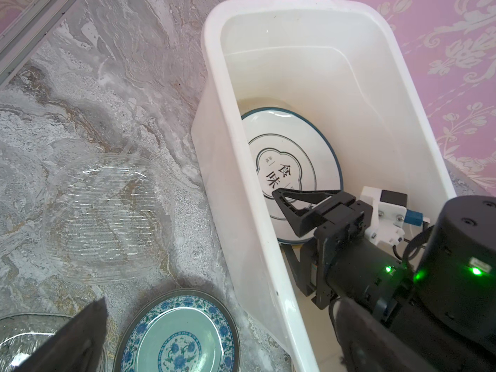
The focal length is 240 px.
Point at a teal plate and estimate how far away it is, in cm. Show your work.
Pixel: (178, 348)
Edge pixels: (121, 340), (238, 340)
Size in the image = 238 − 121 = 117 px
Actual size ≈ 14.4 cm
Distance from the camera = focal length × actual size ÷ size in the image = 240 × 14.4 ÷ 117 = 29.5 cm
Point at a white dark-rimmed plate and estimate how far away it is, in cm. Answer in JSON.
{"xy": [291, 150], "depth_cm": 35.4}
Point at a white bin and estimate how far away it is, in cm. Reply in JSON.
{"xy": [309, 56], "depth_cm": 30.2}
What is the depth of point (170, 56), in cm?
37.3
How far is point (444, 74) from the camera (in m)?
0.421
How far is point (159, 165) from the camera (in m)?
0.335
